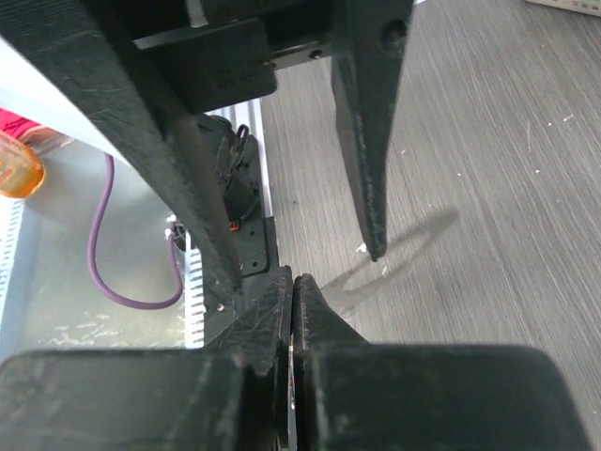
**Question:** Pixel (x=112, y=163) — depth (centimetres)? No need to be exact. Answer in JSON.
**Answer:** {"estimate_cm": 63}

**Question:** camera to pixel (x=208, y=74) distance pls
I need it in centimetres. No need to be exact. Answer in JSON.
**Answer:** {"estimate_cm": 15}

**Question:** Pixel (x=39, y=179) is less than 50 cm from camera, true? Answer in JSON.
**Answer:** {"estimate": false}

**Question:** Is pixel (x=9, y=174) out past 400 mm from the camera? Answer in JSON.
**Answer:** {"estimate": true}

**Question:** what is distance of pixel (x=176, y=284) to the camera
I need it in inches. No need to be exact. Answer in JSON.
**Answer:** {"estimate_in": 20}

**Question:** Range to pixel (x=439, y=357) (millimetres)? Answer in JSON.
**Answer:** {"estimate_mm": 34}

